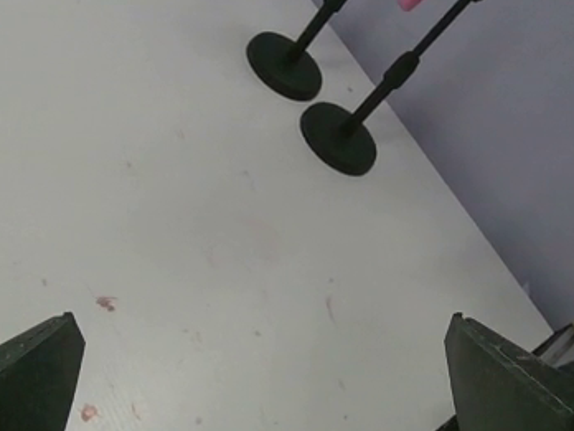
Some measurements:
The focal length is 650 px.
3D distance between pixel x=437, y=355 and pixel x=437, y=154: 37 cm
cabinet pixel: No cabinet in this image
slanted round-base stand visible: Yes
viewer distance to pixel x=5, y=91: 58 cm
